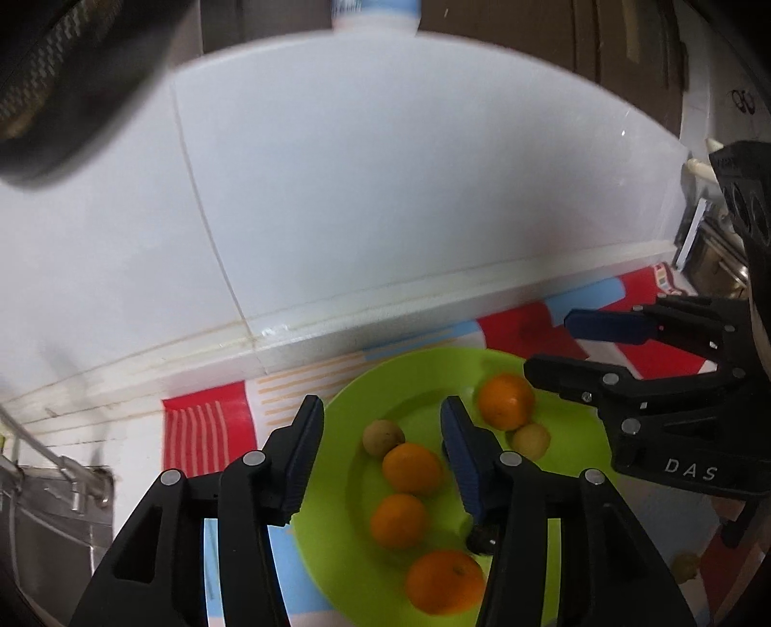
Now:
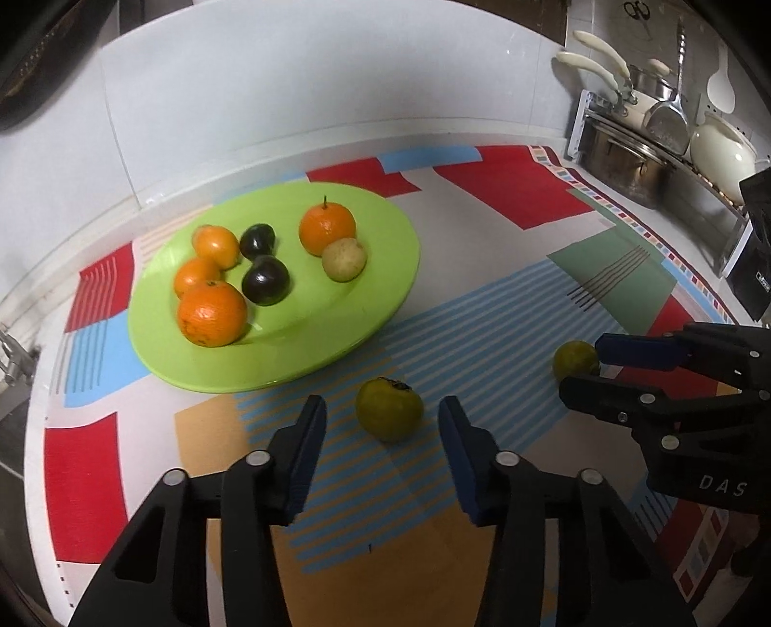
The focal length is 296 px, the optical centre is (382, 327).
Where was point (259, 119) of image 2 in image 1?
[432, 245]
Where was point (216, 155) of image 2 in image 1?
[368, 286]
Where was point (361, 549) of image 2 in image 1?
out of view
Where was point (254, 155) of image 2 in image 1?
[418, 292]
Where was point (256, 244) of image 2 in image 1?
hidden
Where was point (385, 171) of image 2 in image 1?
[553, 324]
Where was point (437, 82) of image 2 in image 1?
[604, 207]
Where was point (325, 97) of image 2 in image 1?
[509, 224]
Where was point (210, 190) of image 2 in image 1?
[358, 335]
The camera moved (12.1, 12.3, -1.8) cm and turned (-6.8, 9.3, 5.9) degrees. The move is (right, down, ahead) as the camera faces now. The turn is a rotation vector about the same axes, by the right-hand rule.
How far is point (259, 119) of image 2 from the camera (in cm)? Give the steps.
Same point in image 1: (432, 245)
Lens distortion: too large to triangulate
Estimated depth ≈ 22.8 cm
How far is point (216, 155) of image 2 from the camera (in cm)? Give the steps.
Same point in image 1: (368, 286)
Lens distortion: too large to triangulate
Estimated depth ≈ 23.3 cm
